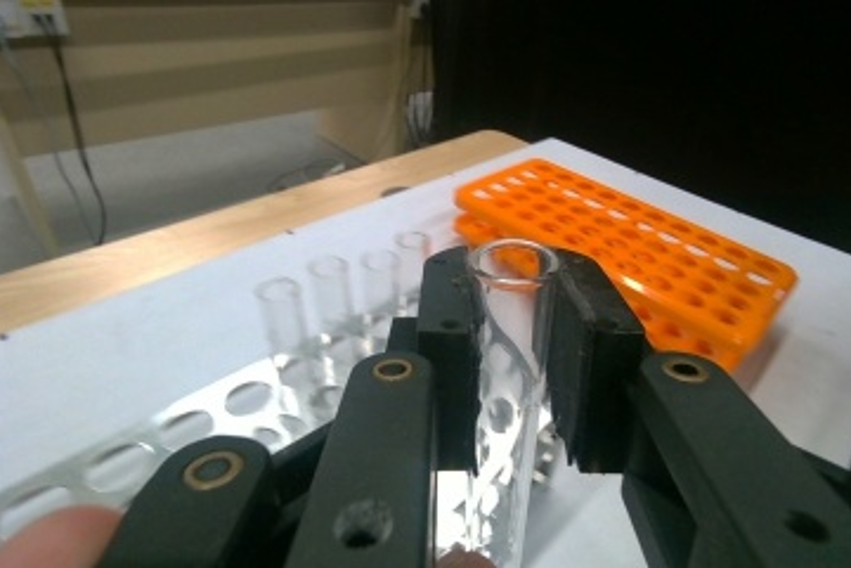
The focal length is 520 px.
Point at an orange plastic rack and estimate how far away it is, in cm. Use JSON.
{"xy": [705, 289], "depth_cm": 34.9}
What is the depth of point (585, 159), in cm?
62.5
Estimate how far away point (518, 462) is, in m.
0.098
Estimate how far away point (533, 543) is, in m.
0.242
